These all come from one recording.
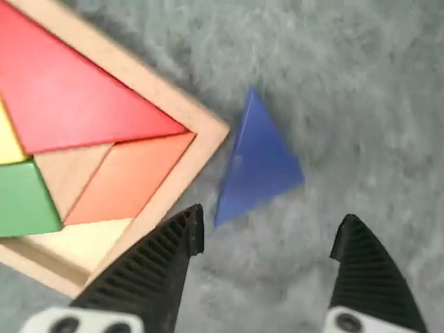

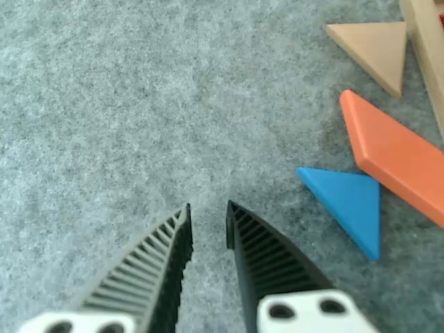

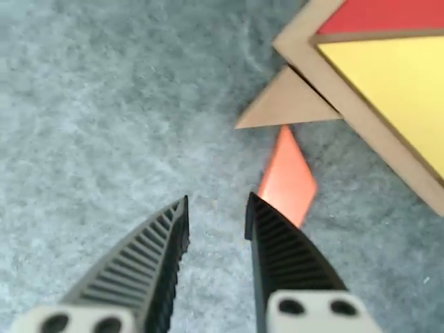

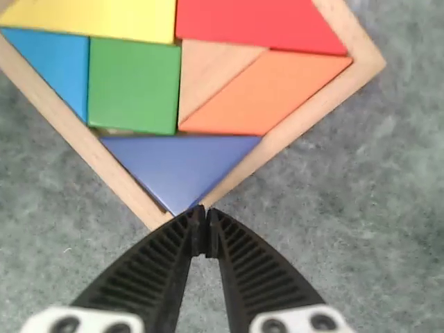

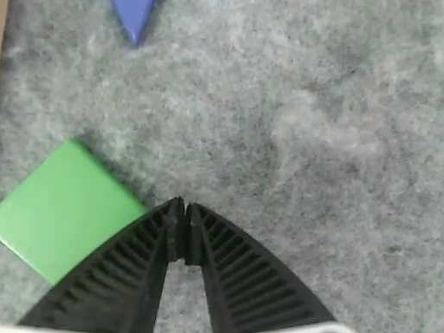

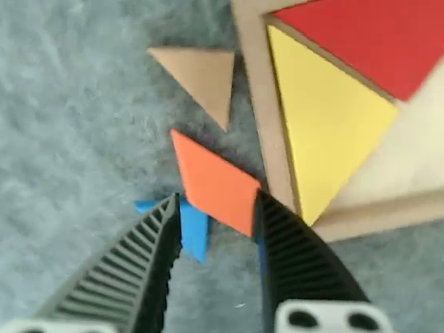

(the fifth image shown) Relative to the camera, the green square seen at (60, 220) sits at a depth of 0.113 meters.
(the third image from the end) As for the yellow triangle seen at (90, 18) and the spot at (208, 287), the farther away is the spot at (208, 287).
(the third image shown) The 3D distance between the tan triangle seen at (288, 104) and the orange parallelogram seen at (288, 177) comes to 0.033 meters.
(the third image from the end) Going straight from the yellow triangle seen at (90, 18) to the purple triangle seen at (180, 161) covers 0.066 meters.
